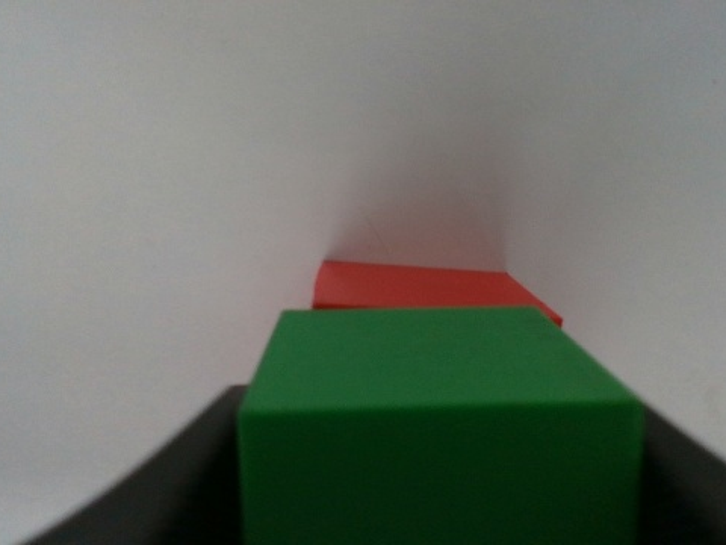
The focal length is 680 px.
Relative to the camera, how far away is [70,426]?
0.169 m

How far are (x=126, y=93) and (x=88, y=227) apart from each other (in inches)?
1.28

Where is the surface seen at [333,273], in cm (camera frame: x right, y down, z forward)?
(-0.7, 0.0, 16.1)

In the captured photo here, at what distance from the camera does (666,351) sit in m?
0.179

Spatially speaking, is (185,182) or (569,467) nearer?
(569,467)

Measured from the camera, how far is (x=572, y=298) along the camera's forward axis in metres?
0.175

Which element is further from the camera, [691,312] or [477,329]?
[691,312]

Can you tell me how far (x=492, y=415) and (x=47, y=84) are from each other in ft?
0.421

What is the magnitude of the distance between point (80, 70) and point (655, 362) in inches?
6.27

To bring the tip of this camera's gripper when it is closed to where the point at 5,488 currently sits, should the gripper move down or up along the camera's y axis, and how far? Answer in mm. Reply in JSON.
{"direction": "down", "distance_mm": 20}

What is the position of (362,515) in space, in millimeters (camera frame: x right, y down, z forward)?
(0, 31, 87)

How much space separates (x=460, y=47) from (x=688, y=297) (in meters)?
0.088

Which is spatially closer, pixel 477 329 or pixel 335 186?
pixel 477 329

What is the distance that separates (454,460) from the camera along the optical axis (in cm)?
8.8

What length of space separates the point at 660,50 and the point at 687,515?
0.125 m

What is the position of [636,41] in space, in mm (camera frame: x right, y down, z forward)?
(67, -57, 168)

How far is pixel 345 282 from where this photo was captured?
0.512 feet

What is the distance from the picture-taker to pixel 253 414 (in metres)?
0.086

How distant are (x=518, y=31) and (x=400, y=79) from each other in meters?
0.031

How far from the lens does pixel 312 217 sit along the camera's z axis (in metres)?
0.167

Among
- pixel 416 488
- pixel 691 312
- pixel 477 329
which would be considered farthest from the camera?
pixel 691 312

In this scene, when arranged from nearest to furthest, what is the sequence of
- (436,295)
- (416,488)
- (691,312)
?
(416,488) < (436,295) < (691,312)

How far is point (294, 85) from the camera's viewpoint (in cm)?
16.3

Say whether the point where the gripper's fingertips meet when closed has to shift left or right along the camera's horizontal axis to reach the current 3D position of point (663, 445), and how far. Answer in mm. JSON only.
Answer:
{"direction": "right", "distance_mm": 33}

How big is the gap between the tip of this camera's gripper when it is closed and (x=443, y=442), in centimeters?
3.2

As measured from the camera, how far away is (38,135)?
16.0cm

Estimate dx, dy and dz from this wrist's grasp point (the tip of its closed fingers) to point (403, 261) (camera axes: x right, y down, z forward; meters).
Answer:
(-0.001, -0.035, 0.051)
